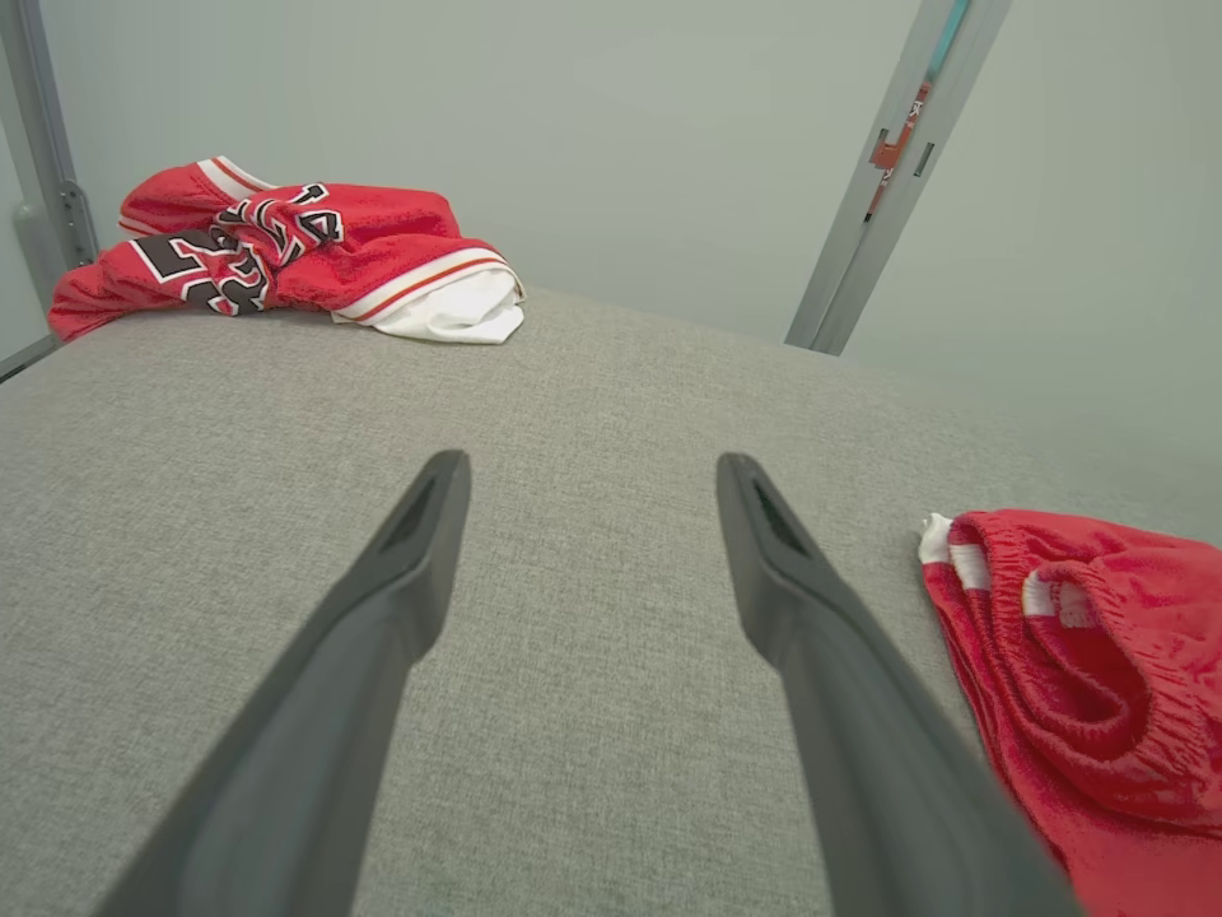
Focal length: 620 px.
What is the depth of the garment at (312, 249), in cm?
36.8
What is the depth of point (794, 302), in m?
0.757
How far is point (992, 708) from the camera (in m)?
0.221
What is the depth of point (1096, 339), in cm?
72.0
